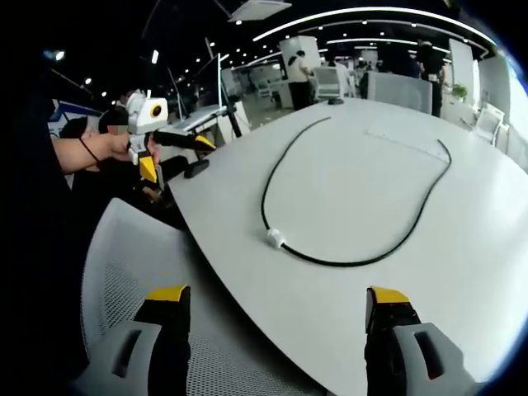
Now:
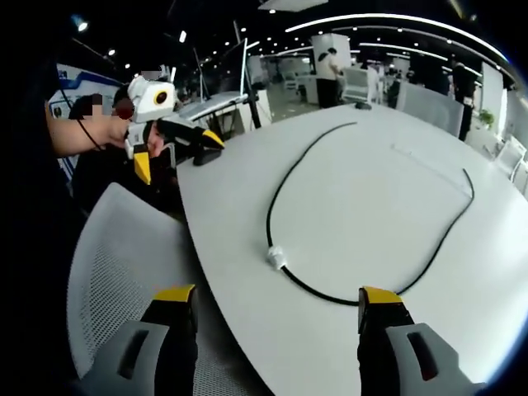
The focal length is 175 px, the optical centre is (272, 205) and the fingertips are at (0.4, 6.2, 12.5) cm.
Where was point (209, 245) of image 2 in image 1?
[212, 241]
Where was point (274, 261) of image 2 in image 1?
[274, 241]
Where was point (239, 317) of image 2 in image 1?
[251, 298]
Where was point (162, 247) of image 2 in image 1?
[166, 253]
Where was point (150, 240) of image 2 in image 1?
[154, 247]
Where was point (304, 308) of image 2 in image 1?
[308, 277]
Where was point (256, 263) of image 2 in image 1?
[258, 246]
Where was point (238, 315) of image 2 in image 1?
[249, 297]
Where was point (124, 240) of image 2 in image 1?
[130, 250]
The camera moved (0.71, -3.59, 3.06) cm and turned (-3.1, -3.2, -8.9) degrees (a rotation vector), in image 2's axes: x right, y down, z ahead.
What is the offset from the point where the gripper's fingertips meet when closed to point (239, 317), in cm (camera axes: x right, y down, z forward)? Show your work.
Same point in image 1: (251, 298)
Lens distortion: too large to triangulate
Estimated depth ~ 18.7 cm
Right of the camera ~ -4.2 cm
Down from the camera ~ 14.3 cm
Offset = (right, down, depth) - fingertips = (-4.2, 14.3, 18.7) - (0.4, 6.2, 12.5) = (-4.6, 8.1, 6.2) cm
Would the fingertips close on that exact spot? no
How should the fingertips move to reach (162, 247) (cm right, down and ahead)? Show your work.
Same point in image 1: (166, 253)
Lens distortion: too large to triangulate
Estimated depth ~ 27.3 cm
Right of the camera ~ -20.6 cm
Down from the camera ~ 8.0 cm
Offset = (right, down, depth) - fingertips = (-20.6, 8.0, 27.3) - (0.4, 6.2, 12.5) = (-21.0, 1.8, 14.8) cm
Would the fingertips close on that exact spot? no
